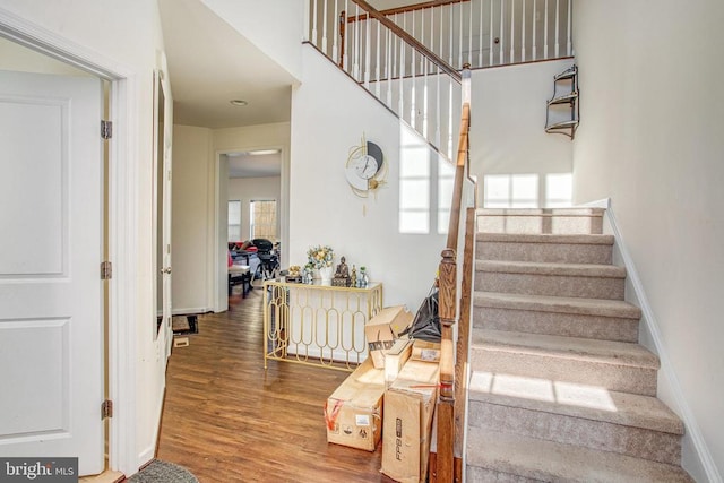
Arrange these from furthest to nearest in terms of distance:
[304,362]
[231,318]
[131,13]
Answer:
[231,318], [304,362], [131,13]

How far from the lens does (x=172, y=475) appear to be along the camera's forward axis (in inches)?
74.6

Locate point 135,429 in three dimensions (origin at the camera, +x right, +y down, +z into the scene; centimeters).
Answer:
(-119, 99, 192)

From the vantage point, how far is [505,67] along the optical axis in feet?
13.5

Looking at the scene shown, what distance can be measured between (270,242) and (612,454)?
30.4 ft

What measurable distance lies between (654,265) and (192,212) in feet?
17.2

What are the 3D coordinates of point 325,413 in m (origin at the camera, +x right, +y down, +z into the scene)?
(-0.23, 1.05, 2.23)

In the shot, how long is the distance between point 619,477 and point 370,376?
148 cm

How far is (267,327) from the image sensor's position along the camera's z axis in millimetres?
3412

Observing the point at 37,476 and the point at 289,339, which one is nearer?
the point at 37,476

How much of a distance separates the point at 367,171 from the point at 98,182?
2158 millimetres

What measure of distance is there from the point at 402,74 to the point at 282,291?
243 cm

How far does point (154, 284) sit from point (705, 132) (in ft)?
9.93

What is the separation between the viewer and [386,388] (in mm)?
2010

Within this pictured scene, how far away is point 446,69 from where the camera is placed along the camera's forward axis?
3.19m

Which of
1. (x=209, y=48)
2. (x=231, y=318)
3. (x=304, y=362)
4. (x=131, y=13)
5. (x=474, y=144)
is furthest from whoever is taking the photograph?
(x=231, y=318)

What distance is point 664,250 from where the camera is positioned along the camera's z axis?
190cm

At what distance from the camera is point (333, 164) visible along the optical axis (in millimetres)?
3633

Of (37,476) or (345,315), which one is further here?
(345,315)

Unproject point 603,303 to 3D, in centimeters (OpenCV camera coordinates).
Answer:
(143, 37, 216)

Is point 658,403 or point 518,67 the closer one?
point 658,403

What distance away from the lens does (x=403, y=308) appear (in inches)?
124

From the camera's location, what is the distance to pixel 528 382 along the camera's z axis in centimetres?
189
